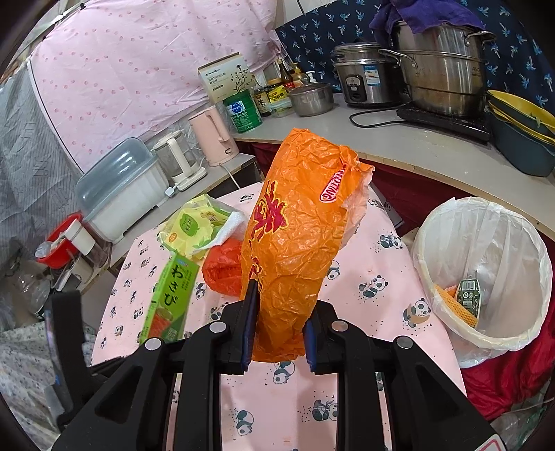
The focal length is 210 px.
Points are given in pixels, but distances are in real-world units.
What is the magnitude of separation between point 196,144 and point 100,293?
0.826 meters

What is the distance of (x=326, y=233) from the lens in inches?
3.35

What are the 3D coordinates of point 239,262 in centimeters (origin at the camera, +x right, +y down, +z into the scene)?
(-5.4, 3.9, 28.7)

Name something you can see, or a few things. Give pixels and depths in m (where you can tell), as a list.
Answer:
- white liner [486, 271]
- counter [399, 146]: 0.400 m
- crumpled orange wrapper [295, 229]: 0.090 m

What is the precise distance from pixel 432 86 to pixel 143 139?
43.16 inches

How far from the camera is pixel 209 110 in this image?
0.686 m

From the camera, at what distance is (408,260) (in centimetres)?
24.6

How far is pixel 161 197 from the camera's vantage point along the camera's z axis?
76.4 cm

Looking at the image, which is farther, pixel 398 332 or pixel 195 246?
pixel 195 246

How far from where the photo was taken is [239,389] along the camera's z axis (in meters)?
0.204

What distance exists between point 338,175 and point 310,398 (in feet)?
0.707

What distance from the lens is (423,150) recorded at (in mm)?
363

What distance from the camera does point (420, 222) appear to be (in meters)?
0.523

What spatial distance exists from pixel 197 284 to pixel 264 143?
603 millimetres

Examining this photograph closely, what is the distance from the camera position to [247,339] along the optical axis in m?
0.075

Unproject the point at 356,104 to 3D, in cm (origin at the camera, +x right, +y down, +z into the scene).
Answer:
(28.6, -47.4, 65.3)

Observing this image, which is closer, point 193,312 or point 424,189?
point 193,312

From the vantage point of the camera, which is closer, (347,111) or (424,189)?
(424,189)
